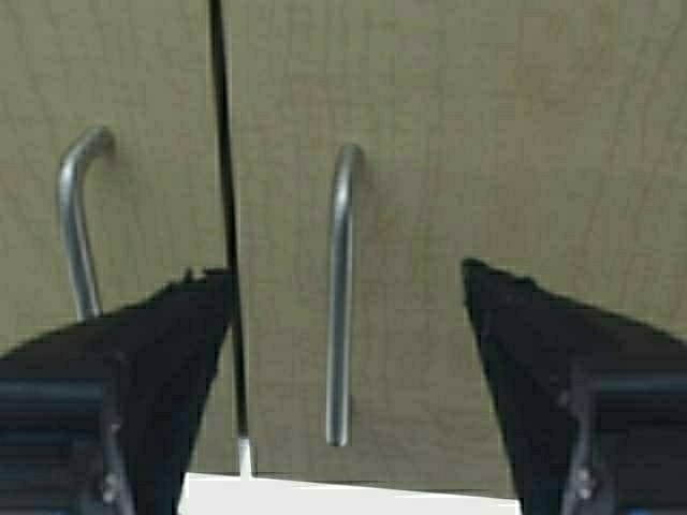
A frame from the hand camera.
### What is the true 3D distance from the point at (104,267) to the point at (152,278) in centimetres?
1.6 centimeters

### What's the depth of the point at (363,420) in this frame?
A: 37.7 centimeters
B: 25.9 centimeters
B

### the depth at the point at (158,270)?
A: 22.8 centimeters
B: 36.4 centimeters
A

### What distance separates the point at (117,280) from the point at (158,270) in centimetres?
1.5 centimeters

### Estimate how far from the lens the point at (104,267) is.
A: 22.8 centimeters
B: 11.5 centimeters
A

